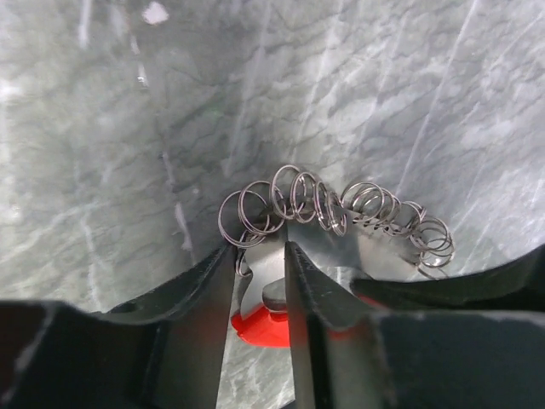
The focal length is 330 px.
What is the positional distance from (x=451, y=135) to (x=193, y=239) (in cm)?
15.6

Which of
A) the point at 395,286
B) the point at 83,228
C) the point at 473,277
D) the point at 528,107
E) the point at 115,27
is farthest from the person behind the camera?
the point at 528,107

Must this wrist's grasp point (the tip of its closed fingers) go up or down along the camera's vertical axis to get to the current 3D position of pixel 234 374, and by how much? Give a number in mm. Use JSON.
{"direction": "down", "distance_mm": 83}

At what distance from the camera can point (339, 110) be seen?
0.480ft

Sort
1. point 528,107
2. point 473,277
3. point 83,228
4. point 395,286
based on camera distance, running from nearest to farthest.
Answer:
point 83,228 → point 473,277 → point 395,286 → point 528,107

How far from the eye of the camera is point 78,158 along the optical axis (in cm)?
10.7

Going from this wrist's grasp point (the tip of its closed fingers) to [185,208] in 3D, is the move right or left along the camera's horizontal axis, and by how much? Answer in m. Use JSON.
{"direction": "left", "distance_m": 0.028}

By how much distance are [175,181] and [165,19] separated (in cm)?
5.4

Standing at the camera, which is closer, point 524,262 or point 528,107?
point 524,262

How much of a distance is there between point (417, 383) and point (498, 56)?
210 mm

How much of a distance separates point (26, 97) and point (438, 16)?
164 mm

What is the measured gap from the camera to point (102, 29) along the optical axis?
0.310ft

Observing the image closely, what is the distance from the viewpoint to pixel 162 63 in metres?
0.106

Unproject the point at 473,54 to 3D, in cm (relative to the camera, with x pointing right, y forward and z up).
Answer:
(10.4, 16.9, 7.8)

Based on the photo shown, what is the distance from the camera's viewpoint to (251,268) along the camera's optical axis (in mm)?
164

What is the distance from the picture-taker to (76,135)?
0.103m

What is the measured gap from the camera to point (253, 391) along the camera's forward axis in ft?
0.712

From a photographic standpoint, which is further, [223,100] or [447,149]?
[447,149]

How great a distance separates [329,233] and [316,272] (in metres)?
0.079

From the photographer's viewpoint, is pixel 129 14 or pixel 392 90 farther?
pixel 392 90

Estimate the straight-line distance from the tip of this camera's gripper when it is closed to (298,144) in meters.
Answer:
0.048

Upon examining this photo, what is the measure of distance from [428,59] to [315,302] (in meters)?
0.137

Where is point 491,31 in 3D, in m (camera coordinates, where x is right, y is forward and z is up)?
(0.112, 0.168, 0.089)

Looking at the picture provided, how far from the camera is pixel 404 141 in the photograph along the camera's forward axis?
6.87 inches

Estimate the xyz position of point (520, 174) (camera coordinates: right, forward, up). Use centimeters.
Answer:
(19.1, 25.3, 2.5)

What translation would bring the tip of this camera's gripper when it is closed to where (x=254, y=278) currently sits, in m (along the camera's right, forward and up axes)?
(-0.003, 0.019, -0.018)

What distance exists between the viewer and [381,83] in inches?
5.92
